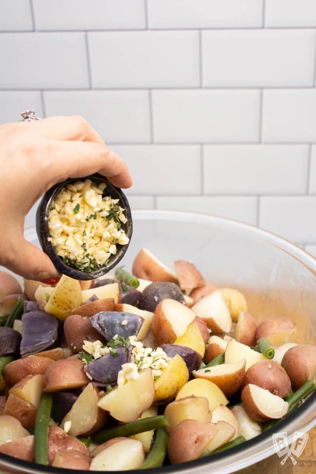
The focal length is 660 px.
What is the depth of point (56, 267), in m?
0.435
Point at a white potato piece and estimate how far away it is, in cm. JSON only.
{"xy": [130, 394], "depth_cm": 41.9}
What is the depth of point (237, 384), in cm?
45.7
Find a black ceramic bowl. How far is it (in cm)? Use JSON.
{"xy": [45, 232], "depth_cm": 42.5}
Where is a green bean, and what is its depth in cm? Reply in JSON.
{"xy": [130, 429], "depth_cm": 41.9}
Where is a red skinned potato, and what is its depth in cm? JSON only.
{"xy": [25, 369], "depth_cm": 46.2}
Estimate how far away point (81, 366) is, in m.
0.447
